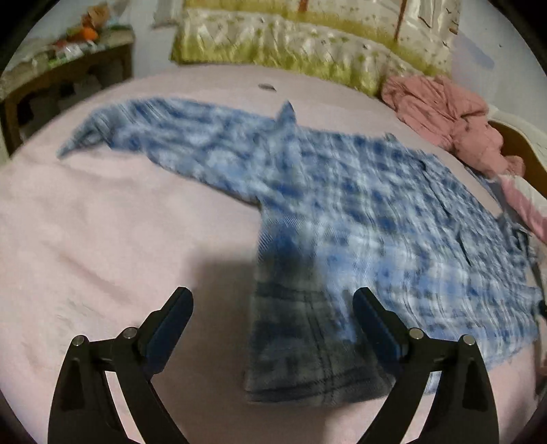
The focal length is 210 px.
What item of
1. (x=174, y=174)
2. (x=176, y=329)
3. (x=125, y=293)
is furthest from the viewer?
(x=174, y=174)

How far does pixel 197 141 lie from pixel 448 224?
0.401m

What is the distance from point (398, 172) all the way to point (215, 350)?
38.4cm

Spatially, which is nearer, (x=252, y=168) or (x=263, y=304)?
(x=263, y=304)

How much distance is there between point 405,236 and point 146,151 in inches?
12.75

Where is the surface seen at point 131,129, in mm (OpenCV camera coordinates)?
(-209, -147, 230)

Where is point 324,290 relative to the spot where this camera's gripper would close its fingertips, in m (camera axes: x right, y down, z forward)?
(0.036, 0.007, 0.008)

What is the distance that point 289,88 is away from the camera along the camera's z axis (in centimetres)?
57.5

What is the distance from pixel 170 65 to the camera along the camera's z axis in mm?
825

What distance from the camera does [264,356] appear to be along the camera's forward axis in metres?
0.104

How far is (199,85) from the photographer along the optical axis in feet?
1.558

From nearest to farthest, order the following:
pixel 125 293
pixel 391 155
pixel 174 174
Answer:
pixel 125 293, pixel 174 174, pixel 391 155

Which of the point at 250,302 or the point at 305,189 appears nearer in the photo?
the point at 250,302

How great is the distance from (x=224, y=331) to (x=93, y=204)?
0.178m

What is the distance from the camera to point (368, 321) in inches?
3.50

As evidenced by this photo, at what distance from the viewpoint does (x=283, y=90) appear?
54.2 centimetres

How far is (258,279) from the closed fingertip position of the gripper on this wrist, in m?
0.011

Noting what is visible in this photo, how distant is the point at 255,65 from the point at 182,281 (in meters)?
1.170

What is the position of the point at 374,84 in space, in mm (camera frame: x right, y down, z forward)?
(532, -769, 822)

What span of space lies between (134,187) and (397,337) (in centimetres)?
23.7

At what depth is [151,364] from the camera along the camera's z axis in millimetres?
56

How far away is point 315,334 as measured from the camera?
0.117 m

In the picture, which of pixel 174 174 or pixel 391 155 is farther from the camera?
pixel 391 155

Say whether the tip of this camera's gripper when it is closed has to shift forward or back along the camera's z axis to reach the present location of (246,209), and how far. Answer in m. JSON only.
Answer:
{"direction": "forward", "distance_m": 0.054}

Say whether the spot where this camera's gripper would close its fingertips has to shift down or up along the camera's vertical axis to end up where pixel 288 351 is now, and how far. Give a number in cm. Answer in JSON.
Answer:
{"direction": "down", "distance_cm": 3.6}

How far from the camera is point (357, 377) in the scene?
0.322ft

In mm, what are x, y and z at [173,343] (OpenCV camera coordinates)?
(-45, 51, 77)
